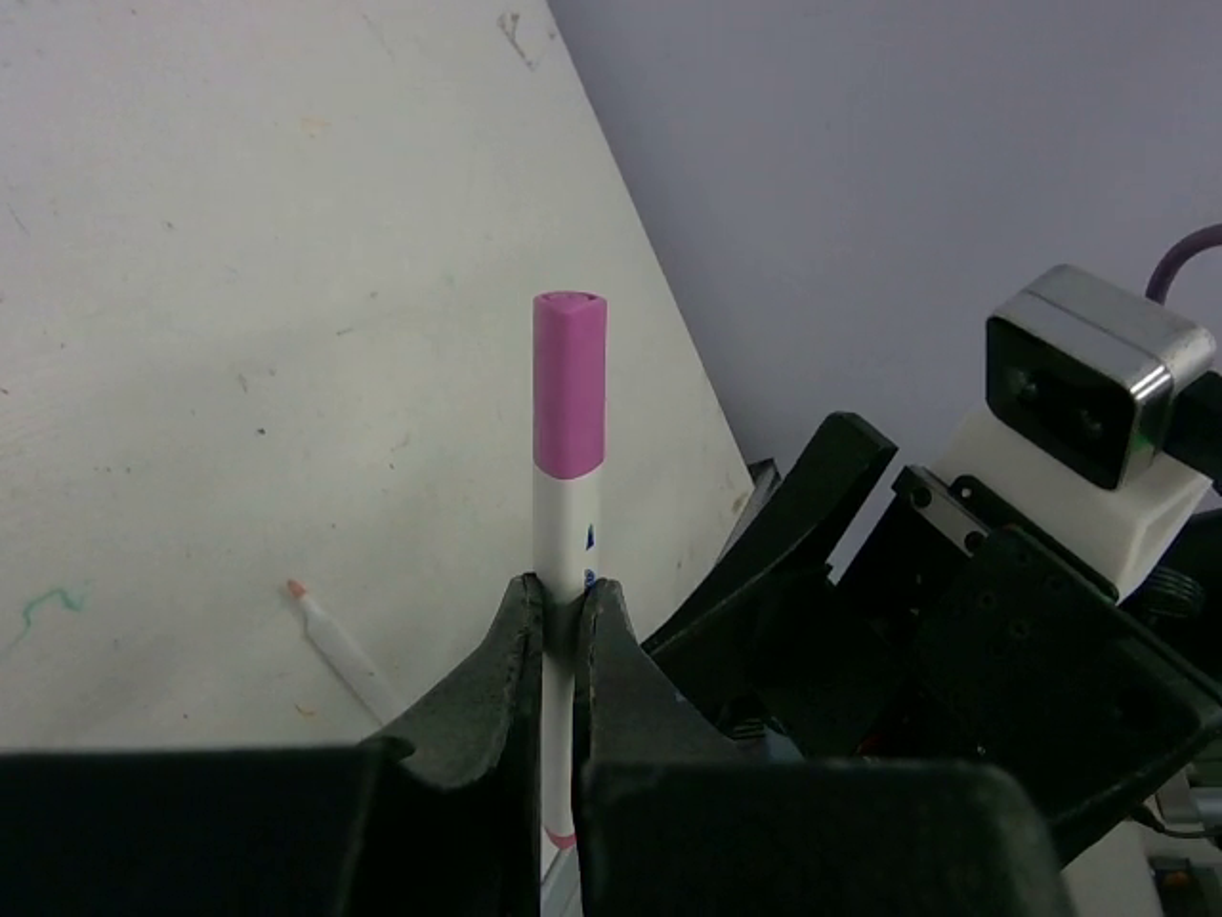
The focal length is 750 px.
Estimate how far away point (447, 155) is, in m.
0.450
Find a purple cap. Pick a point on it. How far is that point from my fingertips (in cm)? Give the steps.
Where the fingertips would meet: pixel (581, 587), depth ~ 14.8 cm
Purple cap: pixel (569, 319), depth ~ 11.3 cm
Forward = object depth - fingertip depth = 11.3 - 14.8 = -3.5 cm
Right of the fingertips ~ 0.0 cm
Down from the fingertips ~ -4.6 cm
Straight-line distance = sqrt(forward**2 + right**2 + down**2) = sqrt((-3.5)**2 + 0.0**2 + (-4.6)**2) = 5.8 cm
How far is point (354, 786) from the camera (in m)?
0.032
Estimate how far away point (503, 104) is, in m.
0.522
